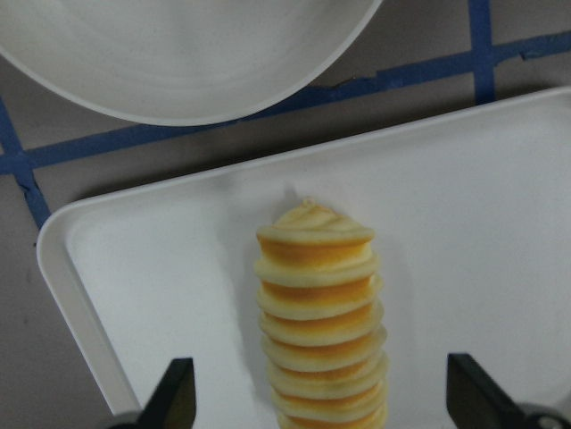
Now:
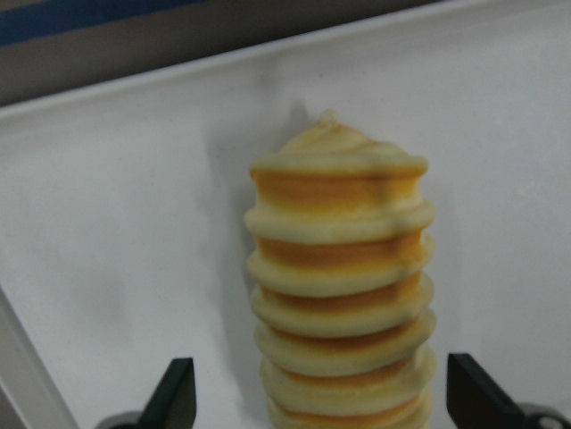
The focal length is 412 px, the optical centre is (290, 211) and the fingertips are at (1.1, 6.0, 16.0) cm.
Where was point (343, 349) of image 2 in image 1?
[317, 354]
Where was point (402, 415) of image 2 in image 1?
[362, 400]
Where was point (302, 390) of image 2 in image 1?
[291, 380]
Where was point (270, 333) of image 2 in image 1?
[270, 342]
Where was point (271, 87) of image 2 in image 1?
[272, 178]
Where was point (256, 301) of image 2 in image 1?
[261, 320]
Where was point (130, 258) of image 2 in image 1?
[177, 286]
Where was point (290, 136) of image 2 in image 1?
[283, 211]
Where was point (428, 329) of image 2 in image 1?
[379, 342]
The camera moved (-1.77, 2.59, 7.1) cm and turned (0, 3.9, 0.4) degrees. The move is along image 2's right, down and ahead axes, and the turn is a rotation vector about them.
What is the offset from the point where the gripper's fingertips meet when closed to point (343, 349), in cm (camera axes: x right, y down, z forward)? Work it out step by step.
In image 1: (317, 354)
Lens distortion: small
Corrected for the turn = (317, 354) rotated by (0, -3.9, -0.4) degrees = (290, 354)
Parallax in x = 290 - 343 = -53 px
Pixels from centre = 290 - 290 = 0 px
Depth = (focal length * move right - pixels from centre * move ahead) / parallax = (412 * (-1.77) - 0 * 7.1) / (-53) = (-729.24 - 0) / (-53) = -729.24 / (-53) = 13.8 cm
Right of the camera = (x - centre x) * depth / focal length = (343 - 290) * 13.8 / 412 = 1.8 cm
Down from the camera = (y - centre y) * depth / focal length = (349 - 211) * 13.8 / 412 = 4.6 cm
Offset = (right, down, depth) - fingertips = (1.8, 4.6, 13.8) - (1.1, 6.0, 16.0) = (0.7, -1.4, -2.2) cm
Between the fingers? maybe
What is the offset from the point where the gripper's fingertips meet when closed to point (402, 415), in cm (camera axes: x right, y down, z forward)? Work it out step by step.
In image 1: (362, 400)
Lens distortion: small
Corrected for the turn = (362, 400) rotated by (0, -3.9, -0.4) degrees = (335, 398)
Parallax in x = 335 - 402 = -67 px
Pixels from centre = 335 - 290 = 45 px
Depth = (focal length * move right - pixels from centre * move ahead) / parallax = (412 * (-1.77) - 45 * 7.1) / (-67) = (-729.24 - 319.5) / (-67) = -1048.74 / (-67) = 15.7 cm
Right of the camera = (x - centre x) * depth / focal length = (402 - 290) * 15.7 / 412 = 4.3 cm
Down from the camera = (y - centre y) * depth / focal length = (415 - 211) * 15.7 / 412 = 7.8 cm
Offset = (right, down, depth) - fingertips = (4.3, 7.8, 15.7) - (1.1, 6.0, 16.0) = (3.2, 1.8, -0.3) cm
Between the fingers? maybe
